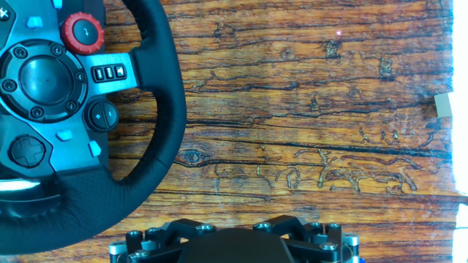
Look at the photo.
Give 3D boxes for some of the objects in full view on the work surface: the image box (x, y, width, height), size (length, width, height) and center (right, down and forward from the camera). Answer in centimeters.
- small grey block: [434, 94, 19, 24]; [2.9, 1.5, 1.5]; [27.6, -3.5, 43.5] cm

